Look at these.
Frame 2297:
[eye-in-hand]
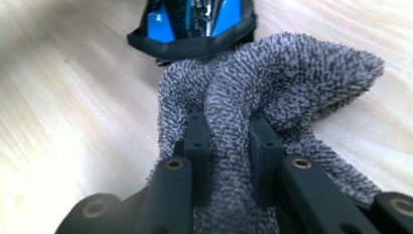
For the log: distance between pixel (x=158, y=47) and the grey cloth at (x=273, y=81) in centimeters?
6.0
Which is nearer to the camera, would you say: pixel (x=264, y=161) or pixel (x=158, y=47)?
pixel (x=264, y=161)
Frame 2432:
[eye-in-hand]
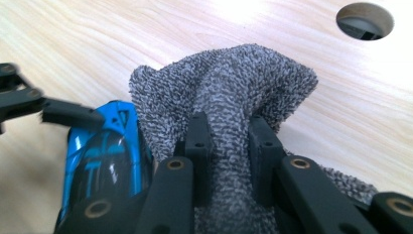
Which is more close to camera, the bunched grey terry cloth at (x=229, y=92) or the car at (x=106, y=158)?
bunched grey terry cloth
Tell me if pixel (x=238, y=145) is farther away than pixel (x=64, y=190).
no
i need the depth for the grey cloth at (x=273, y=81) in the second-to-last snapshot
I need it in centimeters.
8.8
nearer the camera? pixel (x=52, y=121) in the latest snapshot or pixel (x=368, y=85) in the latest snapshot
pixel (x=52, y=121) in the latest snapshot
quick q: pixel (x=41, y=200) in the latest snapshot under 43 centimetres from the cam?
yes
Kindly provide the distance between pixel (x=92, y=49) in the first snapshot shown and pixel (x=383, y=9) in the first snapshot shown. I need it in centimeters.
19.4
